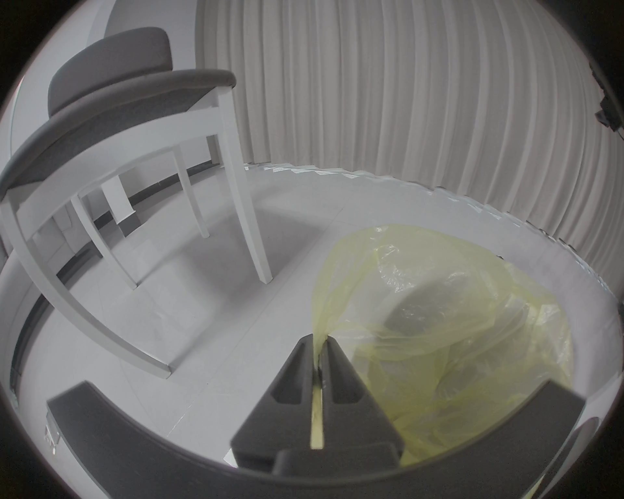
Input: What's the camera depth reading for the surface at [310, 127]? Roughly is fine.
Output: The surface at [310, 127] sits about 111 centimeters away.
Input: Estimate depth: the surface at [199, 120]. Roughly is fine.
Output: 17 centimeters from the camera.
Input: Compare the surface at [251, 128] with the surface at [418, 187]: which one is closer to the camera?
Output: The surface at [418, 187] is the nearer one.
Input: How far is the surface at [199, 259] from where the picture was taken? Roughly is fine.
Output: The surface at [199, 259] sits about 51 centimeters away.
